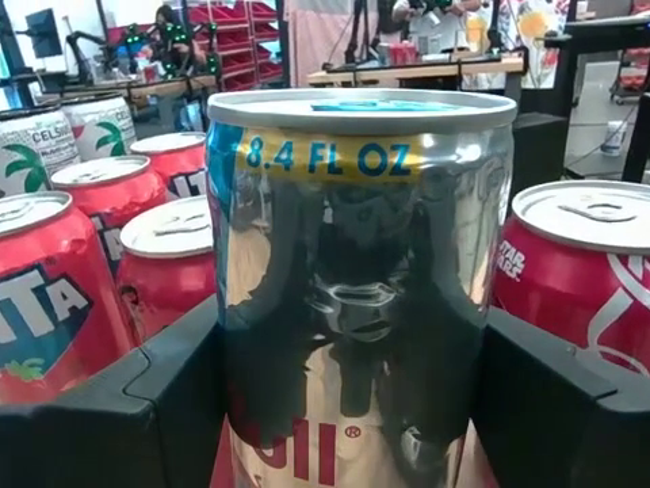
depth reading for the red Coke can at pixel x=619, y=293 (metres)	0.118
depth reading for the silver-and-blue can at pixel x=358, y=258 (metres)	0.064
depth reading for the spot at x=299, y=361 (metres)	0.071
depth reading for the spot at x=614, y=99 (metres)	4.551
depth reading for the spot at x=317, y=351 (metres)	0.069
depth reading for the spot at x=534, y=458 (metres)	0.073
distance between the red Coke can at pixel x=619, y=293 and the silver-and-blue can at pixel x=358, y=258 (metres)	0.092
